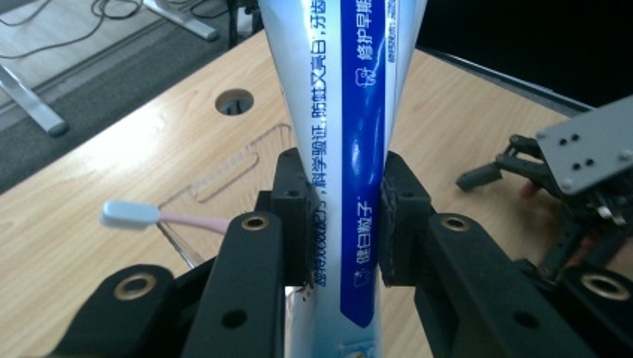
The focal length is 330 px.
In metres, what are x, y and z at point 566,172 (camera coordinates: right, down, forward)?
(0.170, -0.005, 0.219)

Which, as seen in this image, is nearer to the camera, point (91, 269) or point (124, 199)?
point (91, 269)

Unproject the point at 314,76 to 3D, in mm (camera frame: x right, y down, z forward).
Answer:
(-1, -26, 83)

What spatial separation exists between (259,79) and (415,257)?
0.400m

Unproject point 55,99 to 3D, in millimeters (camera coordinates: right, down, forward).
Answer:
(-1000, -308, 1232)

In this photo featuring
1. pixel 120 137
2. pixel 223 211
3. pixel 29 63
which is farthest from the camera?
pixel 29 63

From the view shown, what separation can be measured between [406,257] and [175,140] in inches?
13.98

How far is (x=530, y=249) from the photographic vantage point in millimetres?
310

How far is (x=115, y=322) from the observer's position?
0.168 ft

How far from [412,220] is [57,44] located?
1858mm

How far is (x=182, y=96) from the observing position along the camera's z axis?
41.8 cm

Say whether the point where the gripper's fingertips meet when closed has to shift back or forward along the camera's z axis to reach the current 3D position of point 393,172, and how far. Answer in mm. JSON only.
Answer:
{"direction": "back", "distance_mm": 18}

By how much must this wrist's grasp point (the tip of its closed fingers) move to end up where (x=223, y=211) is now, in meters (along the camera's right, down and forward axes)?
(-0.081, 0.022, 0.135)

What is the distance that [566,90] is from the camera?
649 mm

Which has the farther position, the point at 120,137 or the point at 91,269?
the point at 120,137

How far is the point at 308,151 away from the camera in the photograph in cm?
8.7

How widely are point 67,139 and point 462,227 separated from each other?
1.399 metres

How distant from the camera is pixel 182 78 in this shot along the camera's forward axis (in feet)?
4.282

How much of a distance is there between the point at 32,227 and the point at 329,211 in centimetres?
36.5

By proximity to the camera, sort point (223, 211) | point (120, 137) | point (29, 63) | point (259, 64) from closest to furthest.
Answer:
point (223, 211)
point (120, 137)
point (259, 64)
point (29, 63)

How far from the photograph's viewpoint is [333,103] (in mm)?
83

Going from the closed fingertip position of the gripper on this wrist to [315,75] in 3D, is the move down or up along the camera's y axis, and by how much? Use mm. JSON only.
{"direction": "up", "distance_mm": 28}

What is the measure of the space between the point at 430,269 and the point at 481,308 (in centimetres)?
2.4

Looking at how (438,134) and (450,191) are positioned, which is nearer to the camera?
(450,191)

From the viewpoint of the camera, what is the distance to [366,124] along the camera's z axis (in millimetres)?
85

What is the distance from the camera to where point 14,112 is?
3.901ft

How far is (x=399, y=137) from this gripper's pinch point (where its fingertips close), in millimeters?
291
